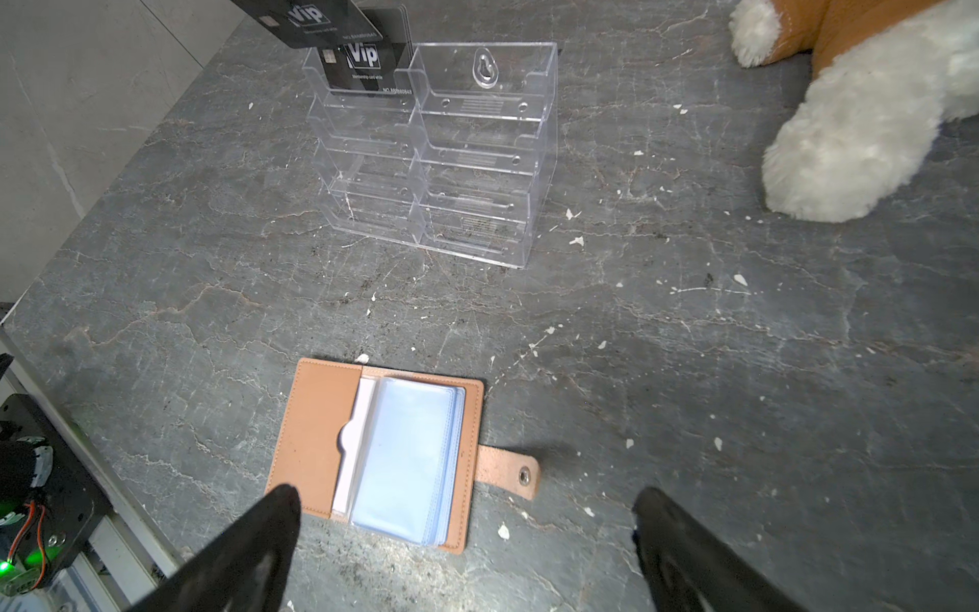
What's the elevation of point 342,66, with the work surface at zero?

89 mm.

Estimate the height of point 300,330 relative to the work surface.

0 mm.

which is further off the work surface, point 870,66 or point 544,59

Point 544,59.

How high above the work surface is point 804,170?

53 mm.

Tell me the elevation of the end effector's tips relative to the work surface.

152 mm.

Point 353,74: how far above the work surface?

85 mm.

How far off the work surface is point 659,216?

0 mm.

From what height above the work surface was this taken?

255 mm.

